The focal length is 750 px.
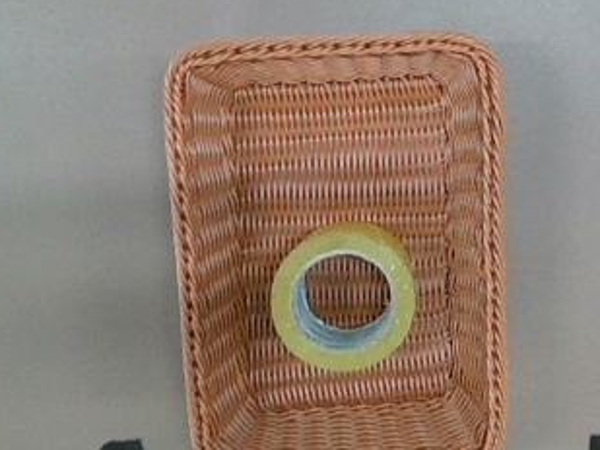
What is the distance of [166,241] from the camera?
647 millimetres

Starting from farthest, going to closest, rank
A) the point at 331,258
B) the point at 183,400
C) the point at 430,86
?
the point at 183,400 > the point at 331,258 > the point at 430,86

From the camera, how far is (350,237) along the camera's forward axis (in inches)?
22.61

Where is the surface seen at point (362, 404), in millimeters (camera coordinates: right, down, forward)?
(55, 153, 654)

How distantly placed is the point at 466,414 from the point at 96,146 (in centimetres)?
37.4

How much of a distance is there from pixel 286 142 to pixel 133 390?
0.25m

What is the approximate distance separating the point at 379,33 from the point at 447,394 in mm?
309

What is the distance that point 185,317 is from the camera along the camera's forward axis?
1.984ft

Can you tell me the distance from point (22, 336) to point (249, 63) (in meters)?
0.31

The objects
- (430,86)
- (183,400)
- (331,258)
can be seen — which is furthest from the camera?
(183,400)

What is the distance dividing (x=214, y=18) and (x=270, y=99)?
7.8 centimetres

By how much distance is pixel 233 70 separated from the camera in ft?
1.91

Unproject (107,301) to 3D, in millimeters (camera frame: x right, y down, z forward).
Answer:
(-157, 63, 665)

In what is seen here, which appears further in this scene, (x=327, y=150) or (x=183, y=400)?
(x=183, y=400)

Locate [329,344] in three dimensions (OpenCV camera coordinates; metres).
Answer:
(0.025, 0.094, 0.606)

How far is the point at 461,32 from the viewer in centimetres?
57.6

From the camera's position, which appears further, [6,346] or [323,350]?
[6,346]

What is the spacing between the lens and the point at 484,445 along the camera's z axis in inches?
23.15

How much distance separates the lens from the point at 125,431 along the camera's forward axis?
0.69 m

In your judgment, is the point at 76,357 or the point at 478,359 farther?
the point at 76,357

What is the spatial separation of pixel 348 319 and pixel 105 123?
254 millimetres

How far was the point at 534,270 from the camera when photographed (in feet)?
1.99

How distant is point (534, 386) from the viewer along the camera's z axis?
0.63m
